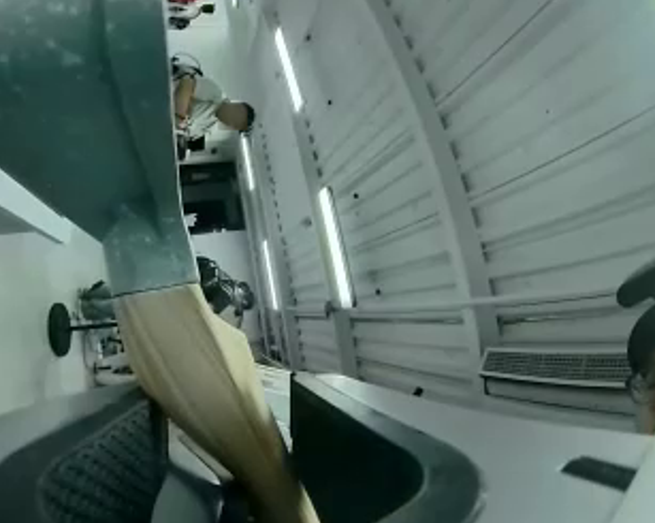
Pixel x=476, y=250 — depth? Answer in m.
2.21
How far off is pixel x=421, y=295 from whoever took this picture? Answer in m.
2.87
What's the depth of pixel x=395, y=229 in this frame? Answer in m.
3.05
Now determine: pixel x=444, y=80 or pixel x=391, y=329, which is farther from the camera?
pixel x=391, y=329
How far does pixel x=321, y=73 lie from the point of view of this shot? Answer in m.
3.58
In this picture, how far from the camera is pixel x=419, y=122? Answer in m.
2.22
